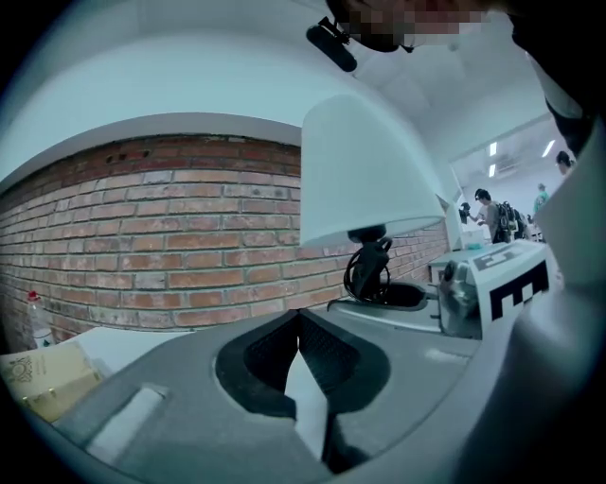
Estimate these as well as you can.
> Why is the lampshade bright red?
The lampshade isn't red; it's a plain pale white.
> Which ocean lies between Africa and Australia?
The Indian Ocean lies between Africa and Australia.
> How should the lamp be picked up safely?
Hold it firmly by its base or stem rather than by the shade, and keep its cord from snagging.
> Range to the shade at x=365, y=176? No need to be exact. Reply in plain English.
The shade at x=365, y=176 sits about 10 cm away.
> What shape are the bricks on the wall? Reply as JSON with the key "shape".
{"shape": "rectangular"}
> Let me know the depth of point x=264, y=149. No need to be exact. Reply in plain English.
Estimated at 54 cm.
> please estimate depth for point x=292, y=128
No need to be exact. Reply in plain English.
46 cm from the camera.
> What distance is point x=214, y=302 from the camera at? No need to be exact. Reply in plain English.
Its depth is about 38 cm.
